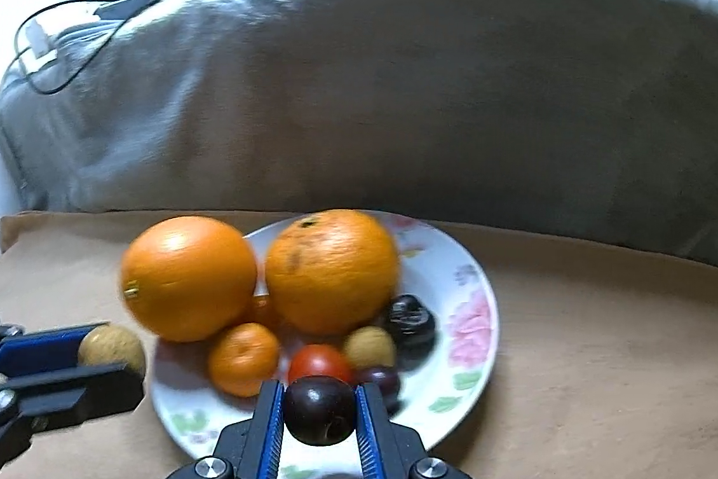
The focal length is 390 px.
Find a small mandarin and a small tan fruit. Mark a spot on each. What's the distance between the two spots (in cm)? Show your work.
Small mandarin: at (244, 359), depth ≈ 18.2 cm
Small tan fruit: at (370, 348), depth ≈ 17.8 cm
Offset in the image plane ≈ 5.9 cm
Depth offset = 18.2 - 17.8 = 0.4 cm
Distance = √(offset in the image plane² + depth offset²) = √(5.9² + 0.4²) = 5.9 cm
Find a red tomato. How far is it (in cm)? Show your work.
Pixel: (320, 365)
Edges: (289, 364), (348, 363)
Span in pixels = √((348 - 289)² + (364 - 363)²) = 59 px
True span ≈ 2.7 cm
Depth = focal length · true span / span in pixels = 390 · 2.7 / 59 = 17.8 cm
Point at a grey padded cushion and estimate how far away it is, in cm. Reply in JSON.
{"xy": [440, 84], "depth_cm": 17.9}
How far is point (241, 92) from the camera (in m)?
0.216
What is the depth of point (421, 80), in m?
0.181
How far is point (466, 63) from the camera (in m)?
0.165
